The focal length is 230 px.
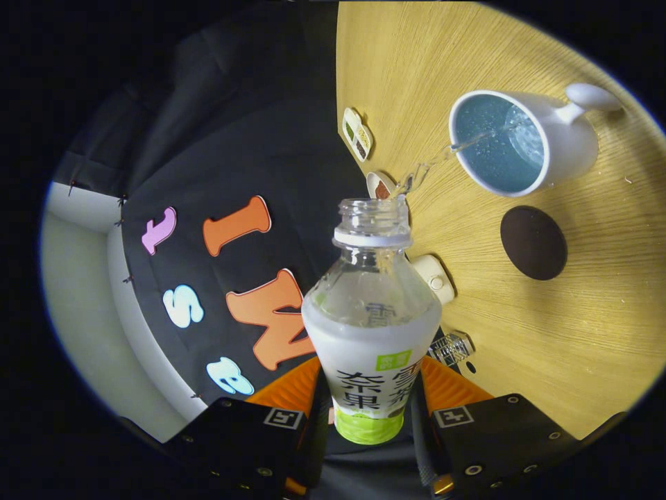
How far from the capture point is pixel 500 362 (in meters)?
0.350

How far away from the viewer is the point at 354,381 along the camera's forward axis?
0.087m

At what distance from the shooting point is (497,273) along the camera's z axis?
28.8 cm

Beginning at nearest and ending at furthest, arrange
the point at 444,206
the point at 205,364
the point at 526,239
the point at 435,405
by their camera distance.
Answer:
the point at 435,405 → the point at 526,239 → the point at 444,206 → the point at 205,364

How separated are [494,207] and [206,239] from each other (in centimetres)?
90.5

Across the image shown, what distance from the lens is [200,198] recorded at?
82.7 cm

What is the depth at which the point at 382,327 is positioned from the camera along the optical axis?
76 mm

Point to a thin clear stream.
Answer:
(447,153)

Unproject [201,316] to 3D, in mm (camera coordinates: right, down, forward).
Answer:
(-540, 289, 767)

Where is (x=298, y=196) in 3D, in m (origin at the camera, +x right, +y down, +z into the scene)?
(-0.125, -0.216, 0.778)

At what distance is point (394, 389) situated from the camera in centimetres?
8.8

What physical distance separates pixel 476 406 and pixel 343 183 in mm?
790

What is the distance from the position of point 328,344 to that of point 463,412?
0.213 ft

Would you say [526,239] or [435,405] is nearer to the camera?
[435,405]

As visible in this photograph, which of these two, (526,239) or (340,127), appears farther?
(340,127)

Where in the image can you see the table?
[614, 333]

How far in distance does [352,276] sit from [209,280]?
33.57 inches

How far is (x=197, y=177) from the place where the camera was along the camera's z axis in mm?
841

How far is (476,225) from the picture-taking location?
0.299 m

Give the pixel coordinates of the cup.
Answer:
[524, 143]
